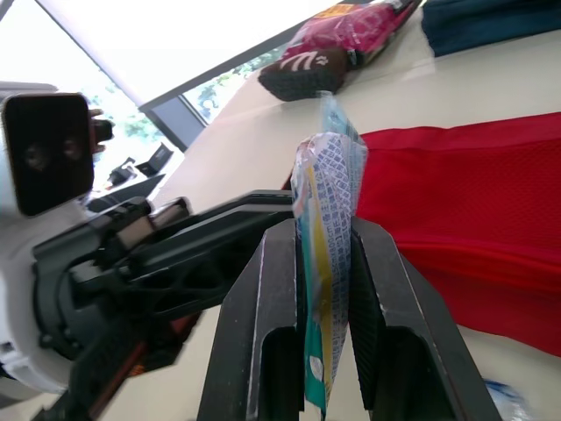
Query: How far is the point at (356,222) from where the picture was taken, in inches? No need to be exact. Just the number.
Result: 3
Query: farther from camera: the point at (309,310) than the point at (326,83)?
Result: nope
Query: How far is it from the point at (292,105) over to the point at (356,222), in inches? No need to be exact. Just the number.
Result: 21
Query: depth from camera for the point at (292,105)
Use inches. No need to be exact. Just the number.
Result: 23
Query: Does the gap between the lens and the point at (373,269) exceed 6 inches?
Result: nope
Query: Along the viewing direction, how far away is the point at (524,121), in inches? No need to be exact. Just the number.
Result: 10
